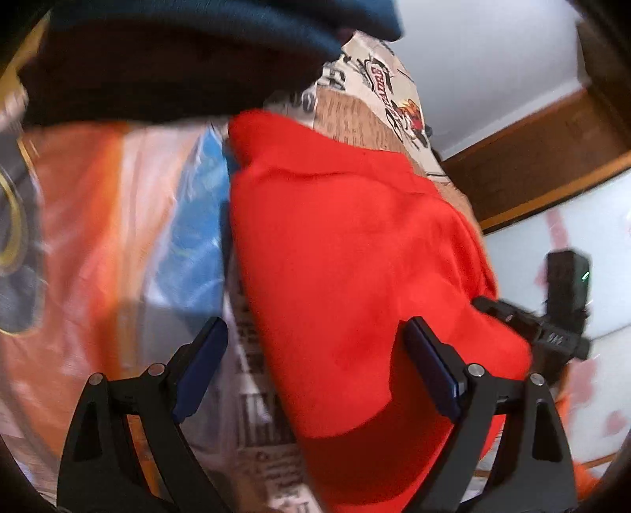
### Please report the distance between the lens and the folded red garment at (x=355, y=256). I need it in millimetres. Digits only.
107

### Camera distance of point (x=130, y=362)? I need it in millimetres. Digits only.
94

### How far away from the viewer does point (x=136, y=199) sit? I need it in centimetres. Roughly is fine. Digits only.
14

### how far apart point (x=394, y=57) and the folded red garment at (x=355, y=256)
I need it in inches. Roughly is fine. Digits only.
29

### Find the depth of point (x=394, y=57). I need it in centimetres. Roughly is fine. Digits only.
50

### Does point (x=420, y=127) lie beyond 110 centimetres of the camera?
No

